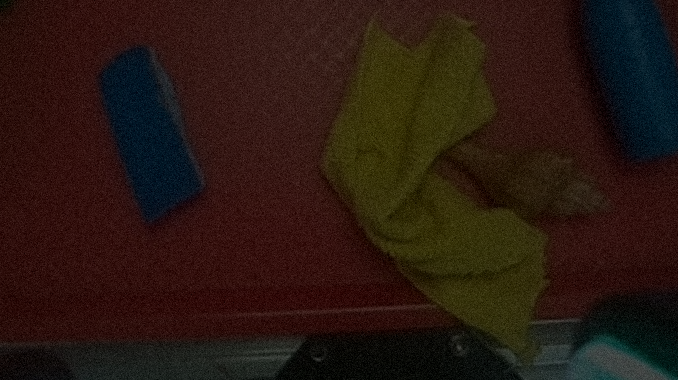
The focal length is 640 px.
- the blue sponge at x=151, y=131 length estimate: 7 cm
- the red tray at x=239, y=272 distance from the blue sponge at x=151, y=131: 7 cm
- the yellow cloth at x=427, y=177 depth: 28 cm
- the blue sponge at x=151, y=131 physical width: 3 cm
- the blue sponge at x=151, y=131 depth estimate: 28 cm
